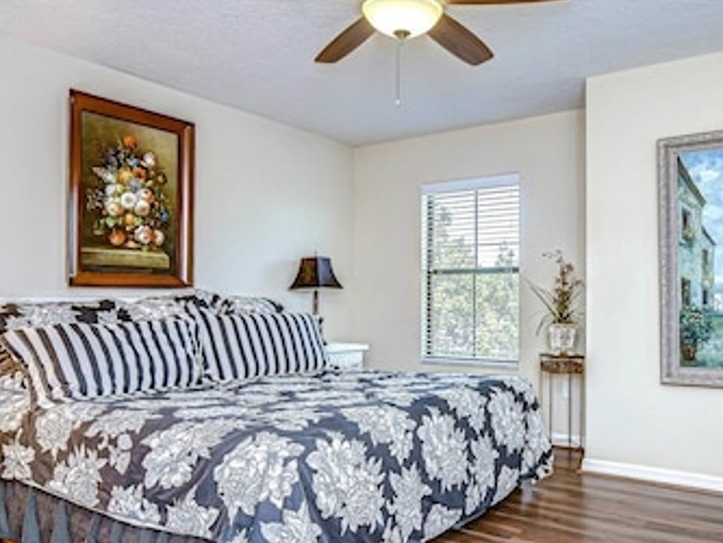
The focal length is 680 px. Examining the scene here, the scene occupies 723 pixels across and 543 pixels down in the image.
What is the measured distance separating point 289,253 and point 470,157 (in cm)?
172

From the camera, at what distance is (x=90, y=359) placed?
11.2 ft

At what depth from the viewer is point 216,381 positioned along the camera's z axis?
12.8 feet

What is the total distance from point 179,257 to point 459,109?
2.30 meters

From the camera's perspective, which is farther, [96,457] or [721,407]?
[721,407]

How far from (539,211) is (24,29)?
366cm

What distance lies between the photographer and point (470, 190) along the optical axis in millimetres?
5742

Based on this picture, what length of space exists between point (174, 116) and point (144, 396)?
2.16 metres

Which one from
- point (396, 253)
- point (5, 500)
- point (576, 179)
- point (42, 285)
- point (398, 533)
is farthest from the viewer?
point (396, 253)

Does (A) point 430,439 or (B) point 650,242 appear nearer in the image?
(A) point 430,439

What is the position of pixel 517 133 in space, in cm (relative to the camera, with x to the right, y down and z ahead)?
(129, -113, 539)

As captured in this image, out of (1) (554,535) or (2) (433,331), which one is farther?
(2) (433,331)

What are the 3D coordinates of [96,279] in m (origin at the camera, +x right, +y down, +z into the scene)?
(-1.57, 0.04, 4.26)

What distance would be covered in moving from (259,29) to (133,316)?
1781 mm

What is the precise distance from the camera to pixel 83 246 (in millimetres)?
4205

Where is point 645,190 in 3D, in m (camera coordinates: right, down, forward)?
(1.82, -0.52, 4.13)

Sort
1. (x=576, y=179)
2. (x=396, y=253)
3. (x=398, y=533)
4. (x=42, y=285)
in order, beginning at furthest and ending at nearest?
(x=396, y=253)
(x=576, y=179)
(x=42, y=285)
(x=398, y=533)

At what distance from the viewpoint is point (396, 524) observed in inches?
109

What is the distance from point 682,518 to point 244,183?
3.72 meters

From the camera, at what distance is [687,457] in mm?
3953

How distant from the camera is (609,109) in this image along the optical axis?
14.0ft

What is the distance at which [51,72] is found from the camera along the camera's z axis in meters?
4.09

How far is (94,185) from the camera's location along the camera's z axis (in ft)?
13.9
